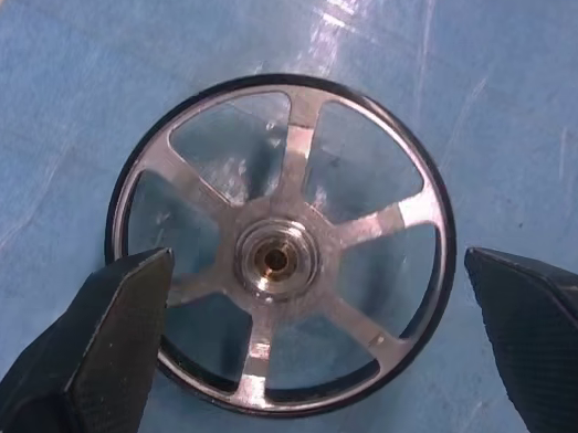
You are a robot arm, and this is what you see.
- the spoked rotor at <280, 245> z distance from camera: 10.1 centimeters
- the spot at <493, 22> z distance from camera: 15.7 centimeters
- the spot at <307, 16> z distance from camera: 14.2 centimeters
- the spot at <431, 204> z distance from camera: 10.3 centimeters
- the spot at <108, 106> z distance from camera: 13.0 centimeters
- the spot at <576, 249> z distance from camera: 15.7 centimeters
- the spot at <309, 219> observed depth: 10.1 centimeters
